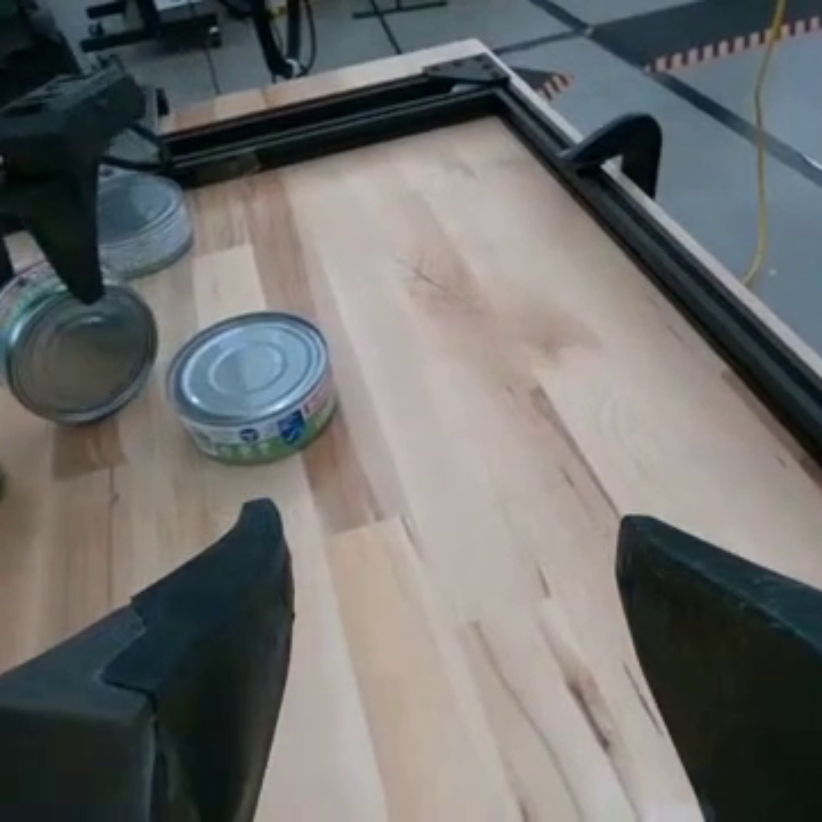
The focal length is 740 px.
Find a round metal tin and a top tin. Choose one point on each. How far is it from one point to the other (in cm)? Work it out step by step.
Round metal tin: at (67, 350), depth ≈ 38.8 cm
Top tin: at (250, 366), depth ≈ 38.6 cm
Gap in the image plane ≈ 9.7 cm
Depth gap = 38.8 - 38.6 = 0.2 cm
Straight-line distance = √(gap in the image plane² + depth gap²) = √(9.7² + 0.2²) = 9.7 cm
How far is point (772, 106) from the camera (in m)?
2.345
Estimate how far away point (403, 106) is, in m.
0.623
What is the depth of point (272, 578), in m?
0.091
